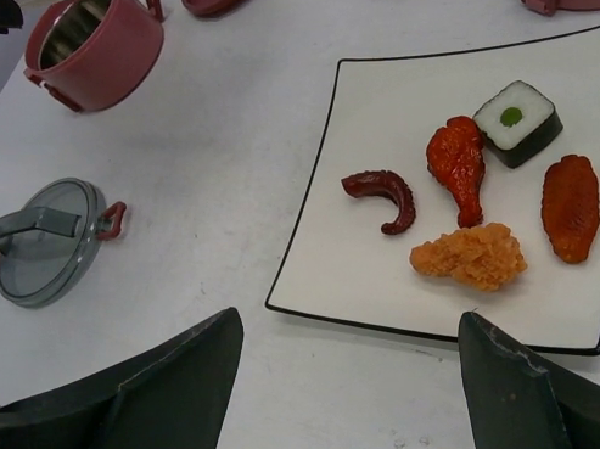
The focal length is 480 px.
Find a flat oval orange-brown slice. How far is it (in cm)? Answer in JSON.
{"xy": [571, 207], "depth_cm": 26.6}
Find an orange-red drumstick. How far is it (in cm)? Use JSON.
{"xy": [458, 167], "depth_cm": 30.0}
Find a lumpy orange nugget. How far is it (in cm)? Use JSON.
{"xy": [474, 258], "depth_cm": 26.0}
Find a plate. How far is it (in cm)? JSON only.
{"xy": [345, 286], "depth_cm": 32.6}
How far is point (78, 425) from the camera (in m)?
0.067
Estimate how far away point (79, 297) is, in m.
0.459
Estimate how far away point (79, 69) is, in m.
0.510
